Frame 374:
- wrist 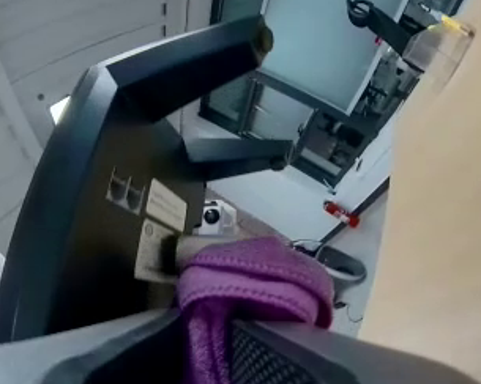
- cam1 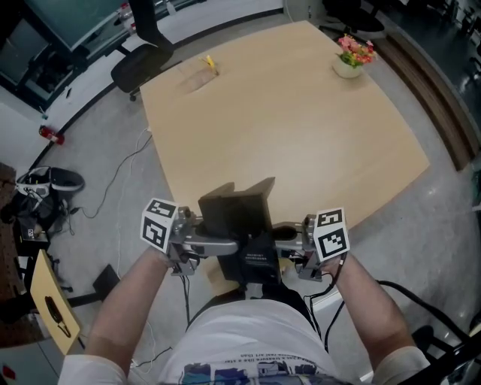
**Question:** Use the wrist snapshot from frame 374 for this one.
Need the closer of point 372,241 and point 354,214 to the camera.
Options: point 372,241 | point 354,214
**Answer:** point 372,241

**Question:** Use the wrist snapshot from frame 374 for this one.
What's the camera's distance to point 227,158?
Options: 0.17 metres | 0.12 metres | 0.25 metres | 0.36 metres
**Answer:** 0.17 metres

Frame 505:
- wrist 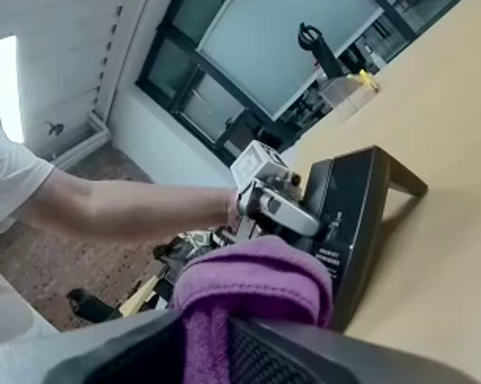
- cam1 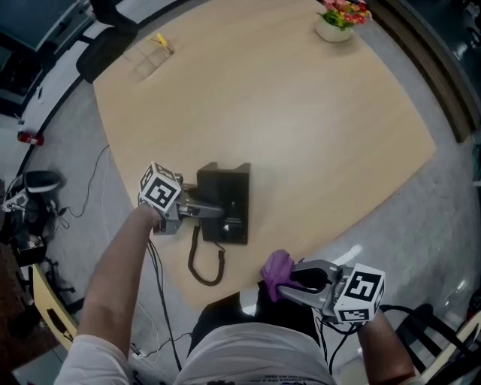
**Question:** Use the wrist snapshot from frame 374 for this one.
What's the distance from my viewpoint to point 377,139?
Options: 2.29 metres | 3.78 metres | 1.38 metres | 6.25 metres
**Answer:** 2.29 metres

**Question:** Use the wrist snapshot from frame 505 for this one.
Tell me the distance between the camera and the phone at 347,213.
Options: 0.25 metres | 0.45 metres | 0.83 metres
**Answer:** 0.25 metres

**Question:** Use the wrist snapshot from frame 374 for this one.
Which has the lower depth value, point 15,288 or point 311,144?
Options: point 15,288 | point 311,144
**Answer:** point 15,288

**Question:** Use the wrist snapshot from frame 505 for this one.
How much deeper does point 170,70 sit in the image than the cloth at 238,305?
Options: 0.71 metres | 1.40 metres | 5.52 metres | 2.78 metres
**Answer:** 2.78 metres

